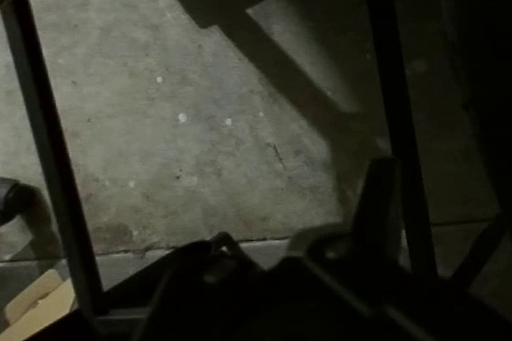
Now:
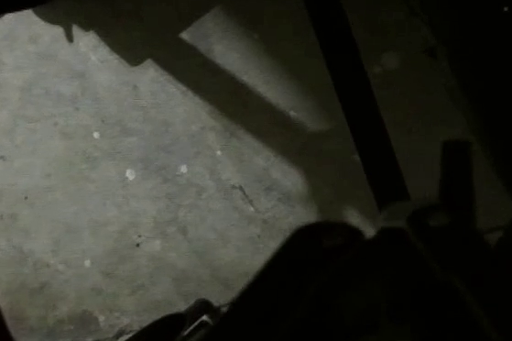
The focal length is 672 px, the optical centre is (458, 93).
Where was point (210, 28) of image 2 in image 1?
[272, 10]
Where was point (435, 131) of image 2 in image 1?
[446, 131]
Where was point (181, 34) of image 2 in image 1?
[247, 10]
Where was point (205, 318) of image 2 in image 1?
[224, 249]
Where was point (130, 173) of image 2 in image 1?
[182, 116]
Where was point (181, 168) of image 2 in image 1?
[227, 120]
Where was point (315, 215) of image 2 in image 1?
[332, 181]
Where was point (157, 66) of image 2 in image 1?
[222, 32]
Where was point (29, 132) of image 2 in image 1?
[102, 66]
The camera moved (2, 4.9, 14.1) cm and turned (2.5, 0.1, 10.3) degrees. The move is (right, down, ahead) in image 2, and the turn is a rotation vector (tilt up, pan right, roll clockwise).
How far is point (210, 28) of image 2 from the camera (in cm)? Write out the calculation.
Same point in image 1: (272, 10)
Lens distortion: small
Corrected for the turn = (272, 10) rotated by (-2.5, -0.1, -10.3) degrees = (262, 74)
Shift in x = 262 - 210 = 52 px
Pixels from centre = 262 - 458 = -196 px
Depth = (focal length · move right - pixels from centre · move ahead) / shift = (672 · 2 - (-196) · 14.1) / 52 = (1344 - (-2763.6)) / 52 = 4107.6 / 52 = 79.0 cm
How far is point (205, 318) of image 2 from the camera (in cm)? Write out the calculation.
Same point in image 1: (224, 249)
Lens distortion: small
Corrected for the turn = (224, 249) rotated by (-2.5, -0.1, -10.3) degrees = (254, 320)
Shift in x = 254 - 205 = 49 px
Pixels from centre = 254 - 458 = -204 px
Depth = (focal length · move right - pixels from centre · move ahead) / shift = (672 · 2 - (-204) · 14.1) / 49 = (1344 - (-2876.4)) / 49 = 4220.4 / 49 = 86.1 cm
